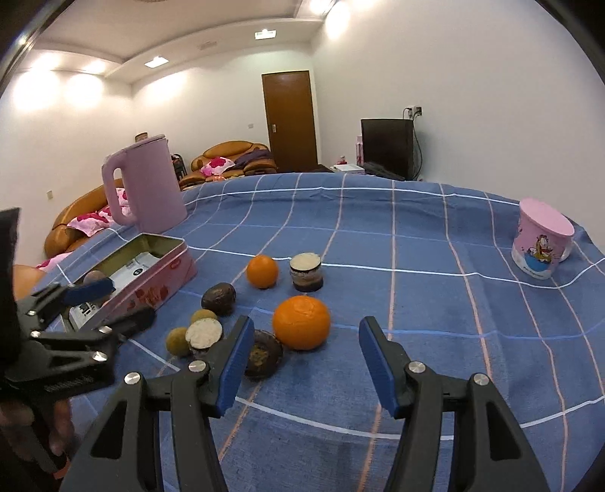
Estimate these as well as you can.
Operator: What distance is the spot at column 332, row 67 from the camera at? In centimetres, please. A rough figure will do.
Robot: 247 cm.
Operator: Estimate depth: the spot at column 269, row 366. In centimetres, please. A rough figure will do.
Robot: 16 cm.
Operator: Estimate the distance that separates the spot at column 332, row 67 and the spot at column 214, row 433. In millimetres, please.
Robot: 3754 mm.
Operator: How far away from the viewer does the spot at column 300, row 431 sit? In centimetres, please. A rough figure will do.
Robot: 12 cm.
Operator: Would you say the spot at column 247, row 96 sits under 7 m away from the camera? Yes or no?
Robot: Yes.
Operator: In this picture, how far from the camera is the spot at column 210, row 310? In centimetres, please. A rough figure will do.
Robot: 21 cm.
